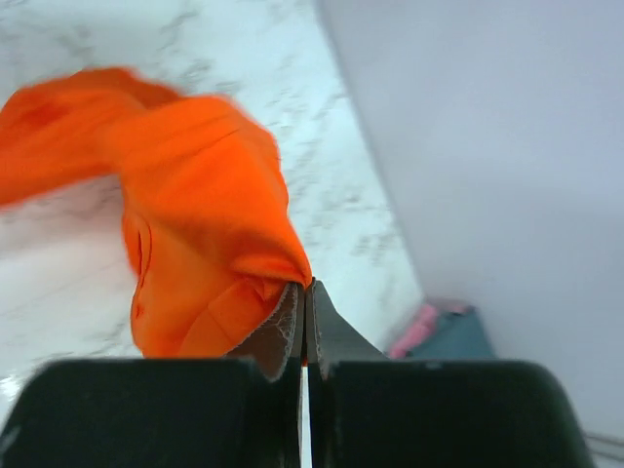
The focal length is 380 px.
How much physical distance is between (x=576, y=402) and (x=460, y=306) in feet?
0.760

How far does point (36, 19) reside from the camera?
0.381 meters

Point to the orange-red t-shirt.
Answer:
(200,210)

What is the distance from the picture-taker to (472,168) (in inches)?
23.24

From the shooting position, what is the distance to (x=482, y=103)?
545mm

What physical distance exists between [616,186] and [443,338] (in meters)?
0.315

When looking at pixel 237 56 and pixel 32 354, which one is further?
pixel 237 56

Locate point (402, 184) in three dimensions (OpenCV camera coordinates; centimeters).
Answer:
(16.5, -9.0, 68.5)

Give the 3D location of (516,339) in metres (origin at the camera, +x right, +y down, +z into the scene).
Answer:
(0.357, 0.182, 0.655)

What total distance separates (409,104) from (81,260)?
515 mm

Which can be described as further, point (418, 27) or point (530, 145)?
point (418, 27)

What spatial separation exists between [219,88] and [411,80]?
11.76 inches

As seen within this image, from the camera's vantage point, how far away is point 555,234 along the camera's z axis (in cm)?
54.8

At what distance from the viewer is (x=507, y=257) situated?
60.9 cm

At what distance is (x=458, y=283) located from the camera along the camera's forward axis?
688mm

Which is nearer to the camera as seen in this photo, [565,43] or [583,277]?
[565,43]

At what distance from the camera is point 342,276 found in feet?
2.020

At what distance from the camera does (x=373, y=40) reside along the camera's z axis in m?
0.614
